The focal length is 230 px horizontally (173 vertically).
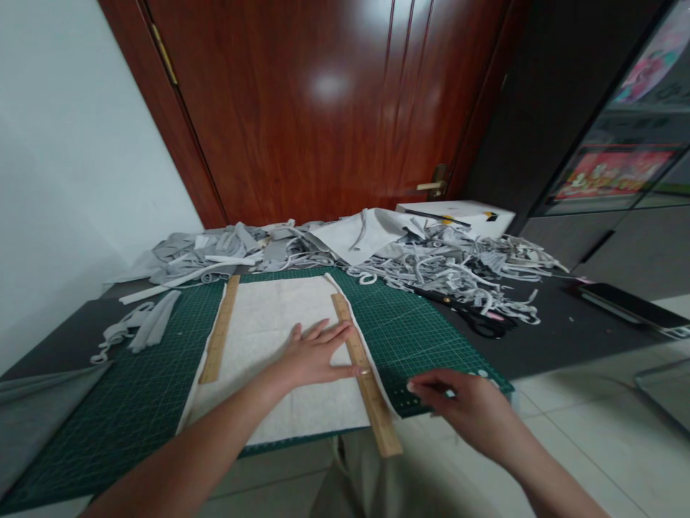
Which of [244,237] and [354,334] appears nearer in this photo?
[354,334]

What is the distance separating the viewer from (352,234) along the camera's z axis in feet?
1.987

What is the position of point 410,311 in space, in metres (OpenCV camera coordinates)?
(0.134, 0.146, 0.475)

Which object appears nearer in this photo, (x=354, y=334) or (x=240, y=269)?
(x=354, y=334)

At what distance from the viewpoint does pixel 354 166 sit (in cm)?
82.6

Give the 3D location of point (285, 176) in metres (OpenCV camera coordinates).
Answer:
(-0.208, -0.386, 0.787)

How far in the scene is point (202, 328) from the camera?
16.35 inches

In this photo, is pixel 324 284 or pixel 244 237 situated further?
pixel 244 237

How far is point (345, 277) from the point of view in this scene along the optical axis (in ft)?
1.899

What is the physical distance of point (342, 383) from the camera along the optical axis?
12.80 inches

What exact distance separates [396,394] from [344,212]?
0.812 metres

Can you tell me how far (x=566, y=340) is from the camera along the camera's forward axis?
1.394 feet

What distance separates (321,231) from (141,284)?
0.509 metres

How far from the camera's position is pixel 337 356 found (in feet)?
1.217

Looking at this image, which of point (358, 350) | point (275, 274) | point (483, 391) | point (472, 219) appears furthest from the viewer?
point (472, 219)

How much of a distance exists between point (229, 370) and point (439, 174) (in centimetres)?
104.3

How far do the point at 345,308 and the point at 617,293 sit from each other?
0.597 metres

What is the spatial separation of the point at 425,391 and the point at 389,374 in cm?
9.0

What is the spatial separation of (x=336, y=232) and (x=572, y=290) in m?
0.587

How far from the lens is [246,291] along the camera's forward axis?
0.517 meters

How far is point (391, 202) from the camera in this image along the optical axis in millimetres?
969

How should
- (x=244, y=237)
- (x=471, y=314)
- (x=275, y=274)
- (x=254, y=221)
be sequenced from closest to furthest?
1. (x=471, y=314)
2. (x=275, y=274)
3. (x=244, y=237)
4. (x=254, y=221)

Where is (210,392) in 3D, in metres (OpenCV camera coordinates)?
(-0.188, 0.249, 0.307)
